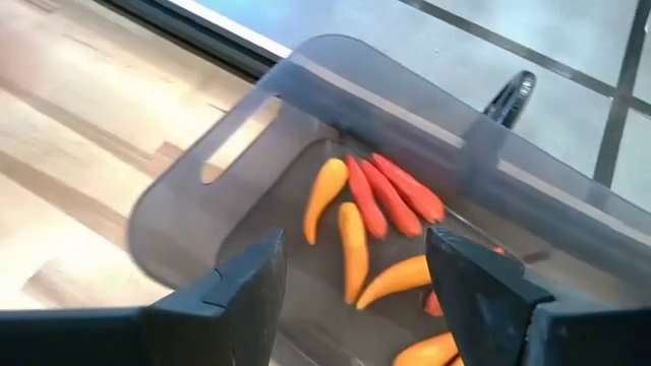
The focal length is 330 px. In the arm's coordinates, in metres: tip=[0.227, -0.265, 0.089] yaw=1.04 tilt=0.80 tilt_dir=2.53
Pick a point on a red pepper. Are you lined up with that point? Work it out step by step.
Red pepper: pixel (405, 219)
Where the gripper would land if it went straight down: (337, 283)
Gap right in the image ≈ 0.041 m
Gap up in the image ≈ 0.037 m
Image right, in the arm's axes = (cos(yaw), sin(yaw)) = (cos(1.04), sin(1.04)) = (0.506, 0.862)
Image up, in the arm's axes = (-sin(yaw), cos(yaw)) = (-0.862, 0.506)
Move = gap right · image right + gap up · image up = 0.041 · (0.506, 0.862) + 0.037 · (-0.862, 0.506) = (-0.011, 0.054) m
Goal = tip + move = (0.227, -0.265) + (-0.011, 0.054) = (0.216, -0.211) m
Distance to move = √((-0.011)² + 0.054²) = 0.055 m
Lined up (within 0.02 m)? 0.055 ≥ 0.02, so no
